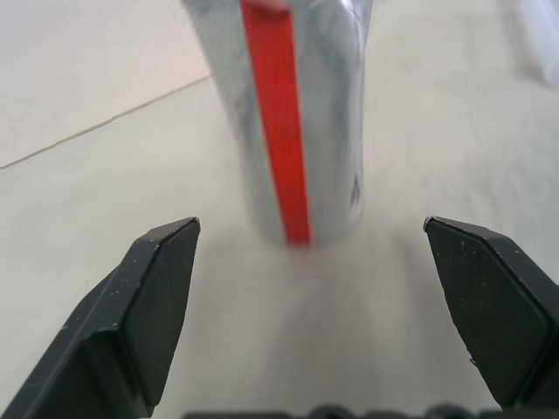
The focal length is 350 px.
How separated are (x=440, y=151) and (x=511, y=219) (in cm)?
4.5

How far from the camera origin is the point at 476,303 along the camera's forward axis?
0.08 meters

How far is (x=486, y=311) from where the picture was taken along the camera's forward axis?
0.244 feet

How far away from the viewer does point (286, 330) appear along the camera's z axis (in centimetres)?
11.7

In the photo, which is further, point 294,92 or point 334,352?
point 334,352

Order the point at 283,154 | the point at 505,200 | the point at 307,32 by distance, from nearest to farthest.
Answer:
the point at 307,32 < the point at 283,154 < the point at 505,200

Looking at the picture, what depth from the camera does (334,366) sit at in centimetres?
10.9

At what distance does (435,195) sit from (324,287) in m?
0.07

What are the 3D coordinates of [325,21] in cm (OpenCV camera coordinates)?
(0.9, -3.8, 6.7)

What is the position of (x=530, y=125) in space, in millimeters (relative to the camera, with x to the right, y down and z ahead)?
(123, -43, 167)

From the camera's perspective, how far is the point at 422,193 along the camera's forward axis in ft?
0.49

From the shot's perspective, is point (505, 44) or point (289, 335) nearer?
point (289, 335)

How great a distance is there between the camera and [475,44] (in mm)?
212

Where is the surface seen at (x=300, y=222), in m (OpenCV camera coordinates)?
(0.007, 0.004, 0.125)

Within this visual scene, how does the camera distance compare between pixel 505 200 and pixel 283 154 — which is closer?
pixel 283 154

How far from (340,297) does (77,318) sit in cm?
8.5

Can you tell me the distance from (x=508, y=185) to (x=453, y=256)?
3.24 inches

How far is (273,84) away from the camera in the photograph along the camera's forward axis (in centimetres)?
7.9

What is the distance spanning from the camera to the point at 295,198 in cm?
11.4

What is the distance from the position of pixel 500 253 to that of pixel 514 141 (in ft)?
0.39

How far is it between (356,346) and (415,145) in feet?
0.34

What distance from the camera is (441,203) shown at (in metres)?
0.14

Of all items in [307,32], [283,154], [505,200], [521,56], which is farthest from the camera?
[521,56]
